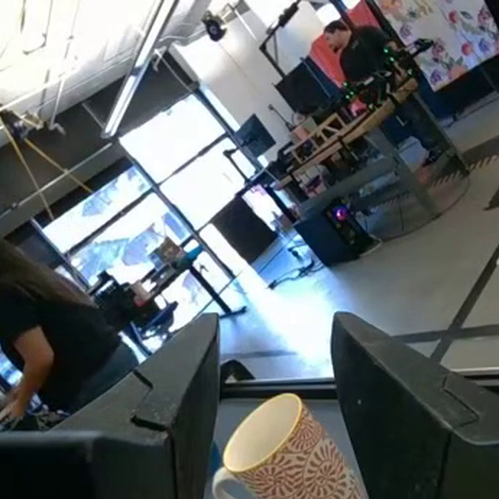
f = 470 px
Q: whats the distance gripper tips -> the red-patterned white mug at (281, 457)
A: 29 centimeters
